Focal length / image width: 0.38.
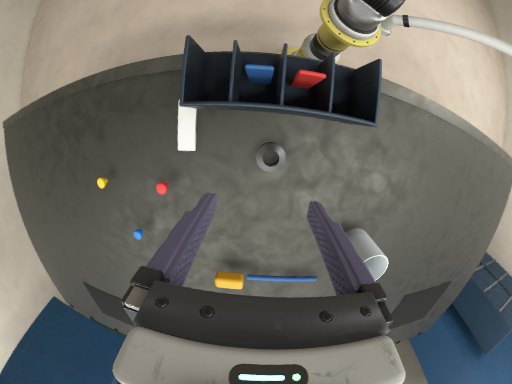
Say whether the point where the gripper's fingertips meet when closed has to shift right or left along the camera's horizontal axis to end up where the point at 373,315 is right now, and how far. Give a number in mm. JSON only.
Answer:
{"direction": "right", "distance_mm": 34}

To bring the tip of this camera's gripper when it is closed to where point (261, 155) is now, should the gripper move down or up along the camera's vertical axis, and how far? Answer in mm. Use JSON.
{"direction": "up", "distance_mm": 89}

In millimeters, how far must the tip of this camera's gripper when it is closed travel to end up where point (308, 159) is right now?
294

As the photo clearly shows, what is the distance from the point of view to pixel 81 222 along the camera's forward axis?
0.523m

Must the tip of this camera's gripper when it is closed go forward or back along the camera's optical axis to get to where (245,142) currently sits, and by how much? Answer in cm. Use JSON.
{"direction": "forward", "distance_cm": 24.8}

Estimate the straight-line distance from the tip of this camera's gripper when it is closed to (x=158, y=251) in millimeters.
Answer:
100

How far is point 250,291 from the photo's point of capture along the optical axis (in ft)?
1.923

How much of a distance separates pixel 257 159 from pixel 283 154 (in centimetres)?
5.6

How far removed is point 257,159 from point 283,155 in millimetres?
56

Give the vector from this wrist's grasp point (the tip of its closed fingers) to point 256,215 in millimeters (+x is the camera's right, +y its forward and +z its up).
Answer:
(-5, 312, -46)

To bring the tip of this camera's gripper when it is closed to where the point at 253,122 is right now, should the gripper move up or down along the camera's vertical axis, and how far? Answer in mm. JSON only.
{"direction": "up", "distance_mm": 162}

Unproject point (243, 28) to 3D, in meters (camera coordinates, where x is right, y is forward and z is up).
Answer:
(-0.086, 0.995, 1.124)

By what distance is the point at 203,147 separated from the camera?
421 millimetres

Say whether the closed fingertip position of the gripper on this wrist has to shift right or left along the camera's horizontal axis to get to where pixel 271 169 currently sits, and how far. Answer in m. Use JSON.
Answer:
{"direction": "right", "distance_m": 0.028}

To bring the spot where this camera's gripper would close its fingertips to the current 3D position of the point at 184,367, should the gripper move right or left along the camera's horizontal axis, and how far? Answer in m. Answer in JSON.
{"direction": "left", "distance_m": 0.023}

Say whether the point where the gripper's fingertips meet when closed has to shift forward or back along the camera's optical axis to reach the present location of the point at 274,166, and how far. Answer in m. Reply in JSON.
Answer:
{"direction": "forward", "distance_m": 0.240}

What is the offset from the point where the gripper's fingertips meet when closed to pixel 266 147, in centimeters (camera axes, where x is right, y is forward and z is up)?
(1.6, 22.9, 10.5)

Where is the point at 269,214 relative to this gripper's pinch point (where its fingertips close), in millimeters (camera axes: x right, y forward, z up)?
(28, 310, -44)

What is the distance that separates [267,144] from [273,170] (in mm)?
58

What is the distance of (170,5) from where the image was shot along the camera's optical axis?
2.915ft
